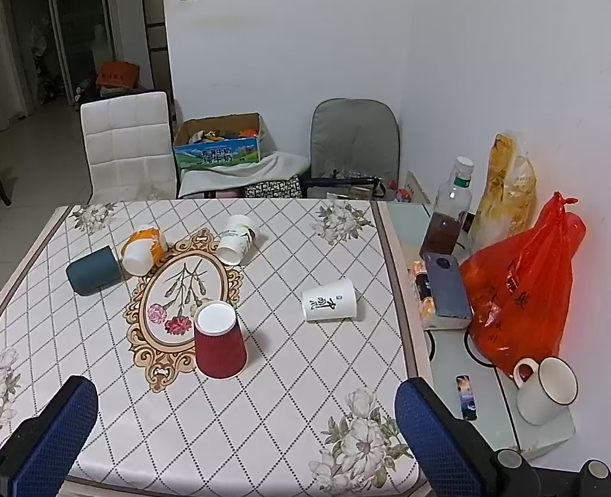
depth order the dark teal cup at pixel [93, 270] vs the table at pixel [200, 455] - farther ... the dark teal cup
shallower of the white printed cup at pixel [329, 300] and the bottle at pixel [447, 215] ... the white printed cup
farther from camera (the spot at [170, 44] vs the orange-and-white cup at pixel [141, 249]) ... the spot at [170, 44]
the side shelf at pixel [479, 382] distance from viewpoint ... 538 mm
